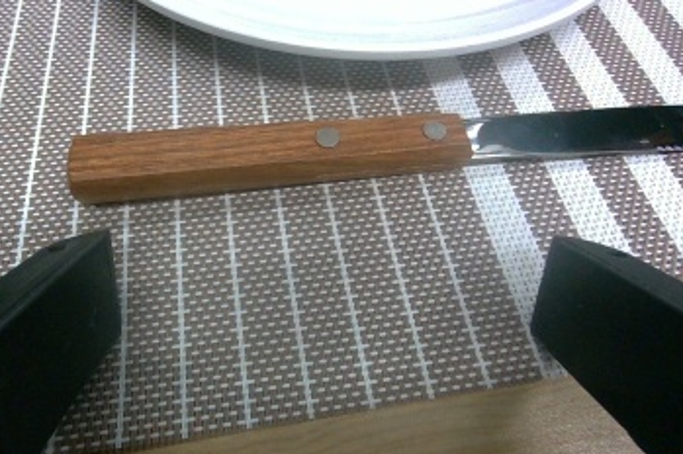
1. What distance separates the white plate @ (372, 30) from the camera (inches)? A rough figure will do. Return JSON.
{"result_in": 5}
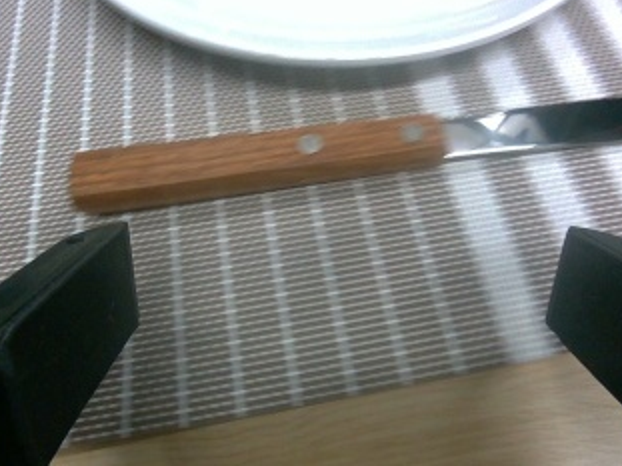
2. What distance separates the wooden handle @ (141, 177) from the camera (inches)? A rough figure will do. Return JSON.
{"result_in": 4}
